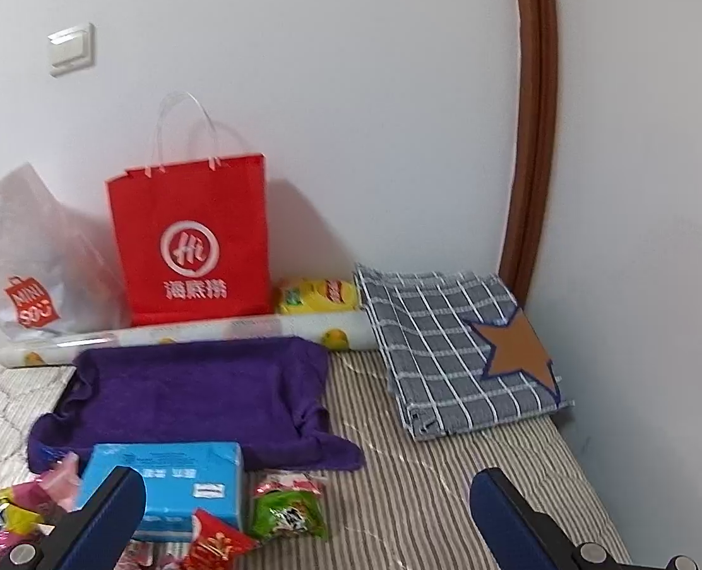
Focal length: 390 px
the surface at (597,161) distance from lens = 50.8 cm
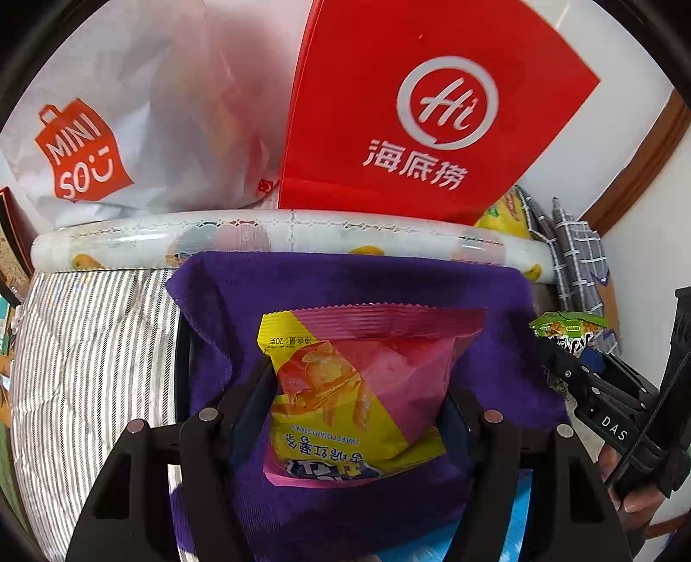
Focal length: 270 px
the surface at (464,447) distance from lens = 6.7 cm
